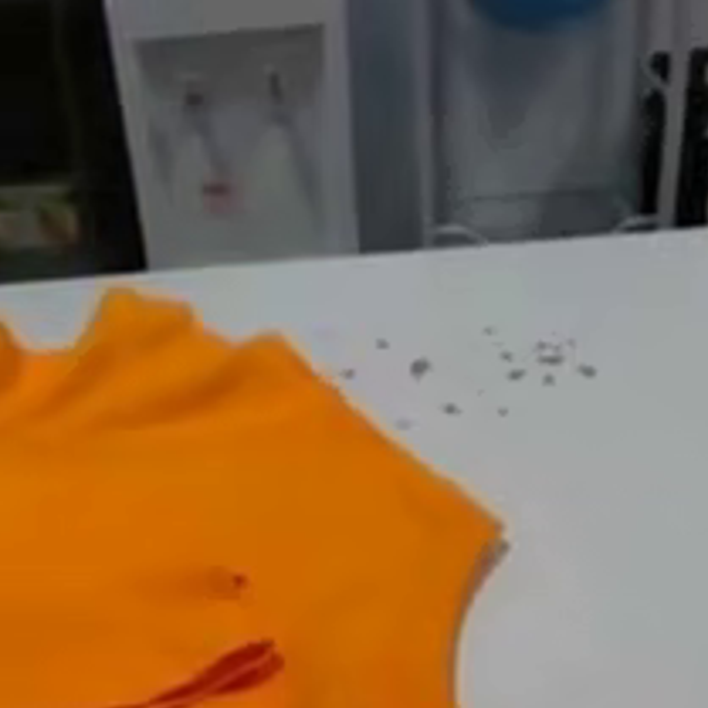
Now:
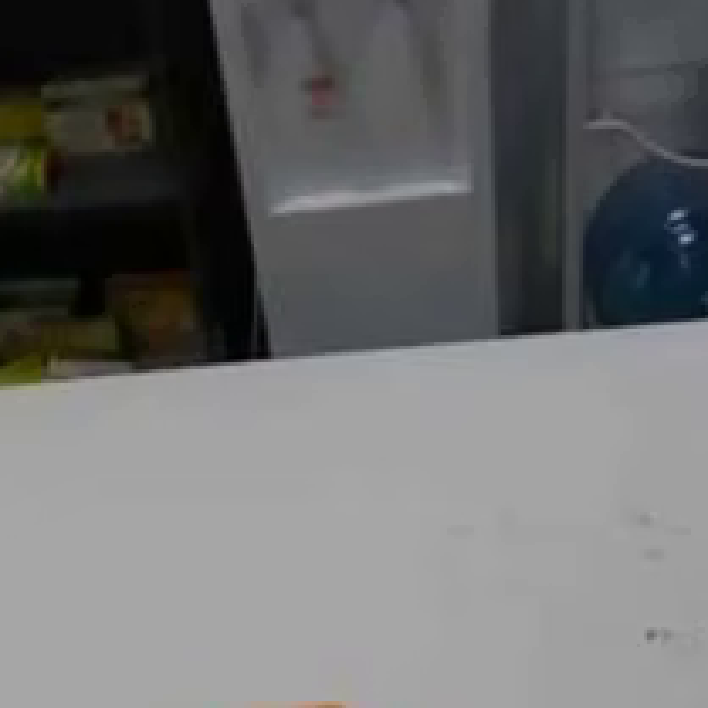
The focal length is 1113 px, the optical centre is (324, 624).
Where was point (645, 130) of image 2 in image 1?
[486, 236]
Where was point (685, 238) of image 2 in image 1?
hidden
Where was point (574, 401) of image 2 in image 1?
[300, 287]
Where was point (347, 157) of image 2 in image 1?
[238, 248]
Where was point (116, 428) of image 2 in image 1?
[10, 305]
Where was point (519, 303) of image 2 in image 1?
hidden
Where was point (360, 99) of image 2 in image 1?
[249, 202]
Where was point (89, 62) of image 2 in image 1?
[24, 172]
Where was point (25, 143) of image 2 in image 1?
out of view
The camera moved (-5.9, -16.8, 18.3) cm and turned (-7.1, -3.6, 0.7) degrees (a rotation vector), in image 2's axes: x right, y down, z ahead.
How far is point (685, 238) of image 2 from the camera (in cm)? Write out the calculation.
In image 1: hidden, so can't triangulate
Depth by eye ≈ 141.4 cm
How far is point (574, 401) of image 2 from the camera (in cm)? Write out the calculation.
In image 1: (300, 287)
Lens distortion: small
With the camera's turn undone = (300, 287) rotated by (7.1, 3.6, -0.7) degrees = (365, 129)
Parallax in y = 129 - 401 = -272 px
Pixels from centre = 129 - 624 = -495 px
Depth = (focal length * move down - pixels from centre * move ahead) / parallax = (1113 * (-16.8) - (-495) * 18.3) / (-272) = (-18698.4 - (-9058.5)) / (-272) = -9639.9 / (-272) = 35.4 cm
